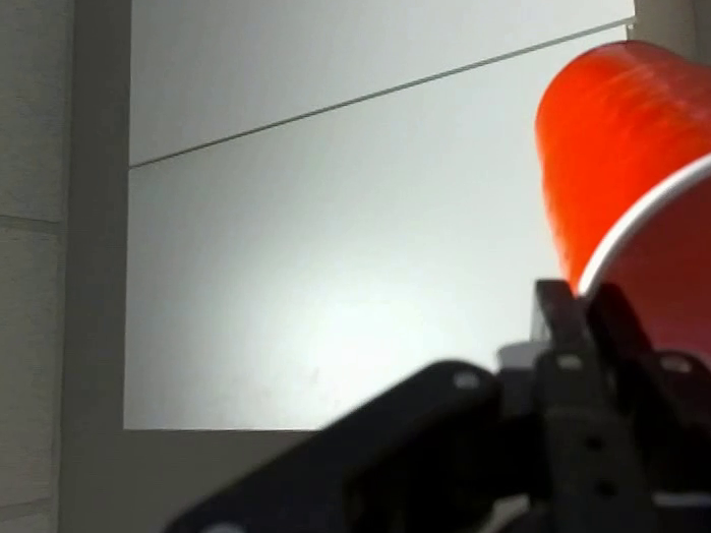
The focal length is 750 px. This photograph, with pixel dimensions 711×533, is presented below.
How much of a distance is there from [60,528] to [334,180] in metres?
0.746

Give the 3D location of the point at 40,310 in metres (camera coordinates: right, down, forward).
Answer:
(-0.456, 0.064, 1.140)

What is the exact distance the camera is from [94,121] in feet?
3.862

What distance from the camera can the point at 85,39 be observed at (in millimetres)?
1205

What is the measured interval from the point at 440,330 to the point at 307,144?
252mm

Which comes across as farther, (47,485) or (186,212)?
(47,485)

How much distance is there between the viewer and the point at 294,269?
2.513 ft

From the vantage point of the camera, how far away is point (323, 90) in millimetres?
760

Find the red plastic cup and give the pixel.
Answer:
(637,127)

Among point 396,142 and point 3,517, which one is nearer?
point 396,142

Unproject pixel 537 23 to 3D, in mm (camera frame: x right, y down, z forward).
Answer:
(150, -201, 603)

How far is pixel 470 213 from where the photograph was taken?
631 millimetres

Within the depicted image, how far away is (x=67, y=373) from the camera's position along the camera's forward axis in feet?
3.845

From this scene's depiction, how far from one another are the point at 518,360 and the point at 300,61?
698 mm

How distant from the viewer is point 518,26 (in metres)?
0.615

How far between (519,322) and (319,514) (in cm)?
51.8

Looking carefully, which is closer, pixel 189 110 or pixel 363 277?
pixel 363 277

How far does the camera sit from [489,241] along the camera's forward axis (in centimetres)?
61.5
